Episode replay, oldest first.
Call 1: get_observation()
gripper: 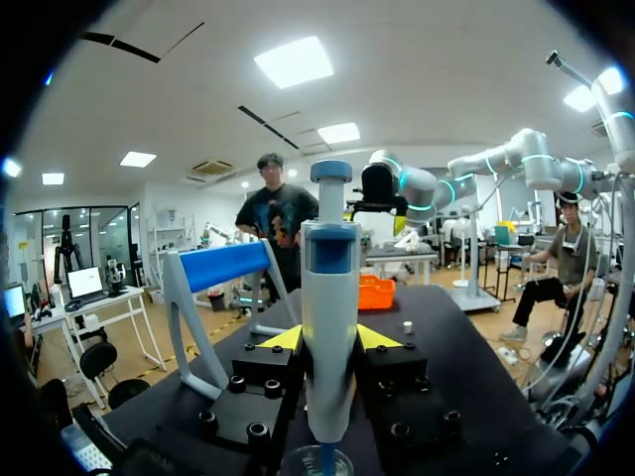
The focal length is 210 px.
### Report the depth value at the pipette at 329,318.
~9 cm

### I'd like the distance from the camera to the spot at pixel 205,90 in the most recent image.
~143 cm

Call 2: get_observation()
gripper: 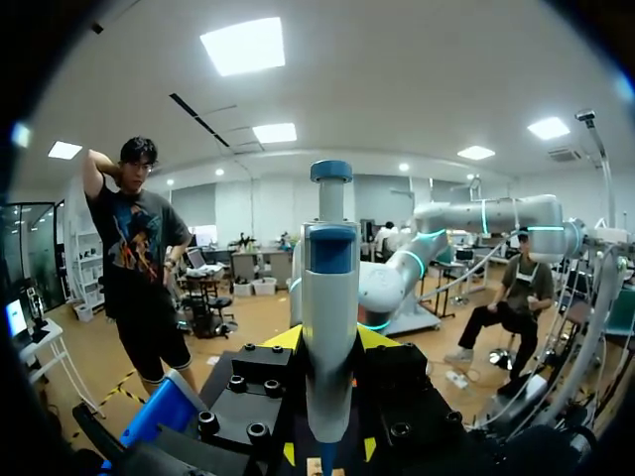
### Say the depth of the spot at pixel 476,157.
~324 cm

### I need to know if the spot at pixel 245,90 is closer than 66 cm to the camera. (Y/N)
N

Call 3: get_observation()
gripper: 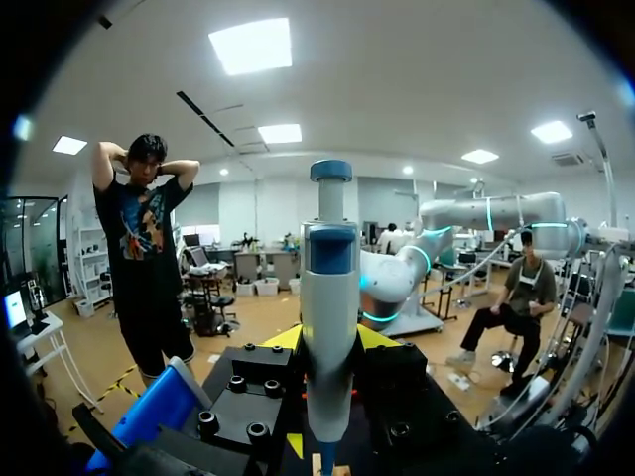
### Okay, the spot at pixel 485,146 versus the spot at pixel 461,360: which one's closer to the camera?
the spot at pixel 461,360

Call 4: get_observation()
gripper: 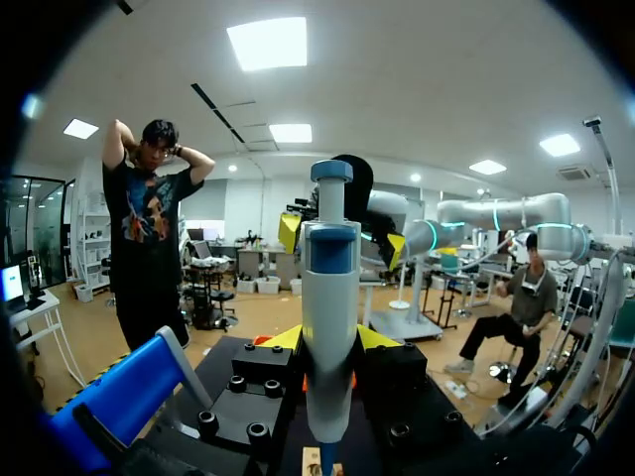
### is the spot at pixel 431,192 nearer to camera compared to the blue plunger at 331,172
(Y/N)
N

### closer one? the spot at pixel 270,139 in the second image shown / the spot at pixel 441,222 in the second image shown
the spot at pixel 441,222 in the second image shown

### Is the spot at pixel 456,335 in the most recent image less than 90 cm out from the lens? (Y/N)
N

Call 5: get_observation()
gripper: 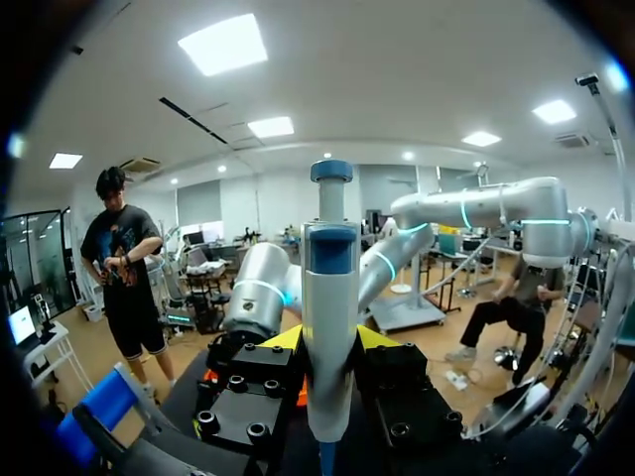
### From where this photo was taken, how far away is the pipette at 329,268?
~8 cm

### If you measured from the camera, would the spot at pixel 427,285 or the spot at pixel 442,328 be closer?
the spot at pixel 442,328

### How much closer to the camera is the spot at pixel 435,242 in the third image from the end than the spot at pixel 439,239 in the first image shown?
403 cm

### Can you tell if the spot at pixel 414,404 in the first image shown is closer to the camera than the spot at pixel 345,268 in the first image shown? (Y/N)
Y

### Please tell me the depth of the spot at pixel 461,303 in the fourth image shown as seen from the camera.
~295 cm

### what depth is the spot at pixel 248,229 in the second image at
~514 cm

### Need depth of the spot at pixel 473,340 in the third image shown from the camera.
~138 cm

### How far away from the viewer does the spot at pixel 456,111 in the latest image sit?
~203 cm

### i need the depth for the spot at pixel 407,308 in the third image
~245 cm

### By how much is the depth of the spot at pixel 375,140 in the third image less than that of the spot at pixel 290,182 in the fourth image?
198 cm

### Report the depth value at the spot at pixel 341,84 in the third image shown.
~164 cm

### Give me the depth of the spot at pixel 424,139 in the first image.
~331 cm

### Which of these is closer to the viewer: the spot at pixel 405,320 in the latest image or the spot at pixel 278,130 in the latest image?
the spot at pixel 405,320 in the latest image

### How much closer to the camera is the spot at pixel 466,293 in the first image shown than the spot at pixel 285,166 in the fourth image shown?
193 cm

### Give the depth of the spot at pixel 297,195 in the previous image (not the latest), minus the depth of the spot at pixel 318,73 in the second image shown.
371 cm

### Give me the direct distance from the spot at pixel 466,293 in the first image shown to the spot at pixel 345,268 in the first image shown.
~291 cm

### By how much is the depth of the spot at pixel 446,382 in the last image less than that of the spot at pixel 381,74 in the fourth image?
23 cm

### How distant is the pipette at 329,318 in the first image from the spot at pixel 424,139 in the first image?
~425 cm

